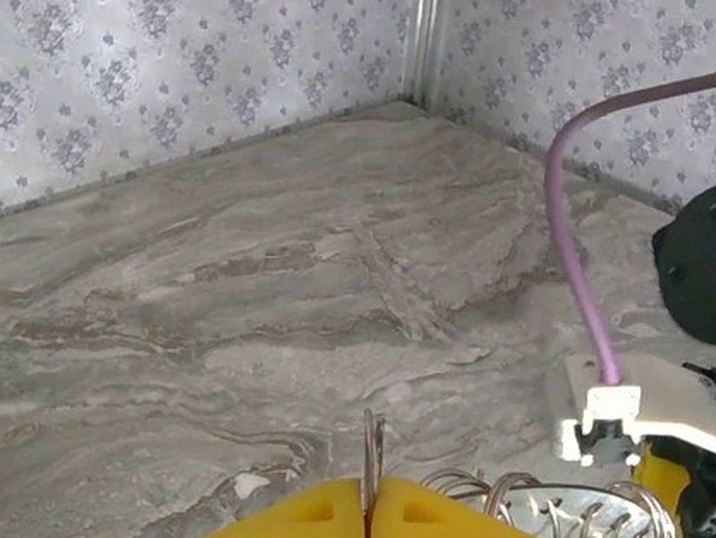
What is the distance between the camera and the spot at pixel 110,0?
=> 68.0 cm from the camera.
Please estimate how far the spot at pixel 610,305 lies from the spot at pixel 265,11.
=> They're about 52.8 cm apart.
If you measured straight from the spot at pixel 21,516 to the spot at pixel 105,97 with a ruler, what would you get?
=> ~47.1 cm
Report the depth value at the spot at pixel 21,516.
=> It's about 39.6 cm away.
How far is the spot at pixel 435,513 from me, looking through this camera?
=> 8.0 cm, roughly.
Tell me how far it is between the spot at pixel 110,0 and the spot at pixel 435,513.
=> Somewhere around 72.1 cm.
